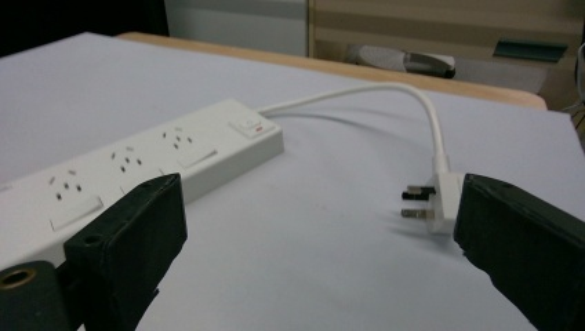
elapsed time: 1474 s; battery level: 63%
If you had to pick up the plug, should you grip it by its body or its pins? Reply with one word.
Body

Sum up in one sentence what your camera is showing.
A white power strip and its attached cord and plug lie on a pale tabletop, with dark gripper fingers at the edges of the view.

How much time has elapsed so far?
So far, 1474 s have elapsed.

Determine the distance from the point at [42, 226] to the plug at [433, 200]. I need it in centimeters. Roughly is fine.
25 cm

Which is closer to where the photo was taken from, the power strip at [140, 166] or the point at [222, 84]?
the power strip at [140, 166]

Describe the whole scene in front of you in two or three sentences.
A white multi-socket extension lead rests on a light-coloured table, and its cord curves across to a plug lying on the right. My two dark gripper fingers reach in from the lower left and right. Behind the table there are beige and grey surfaces and a few blurry items.

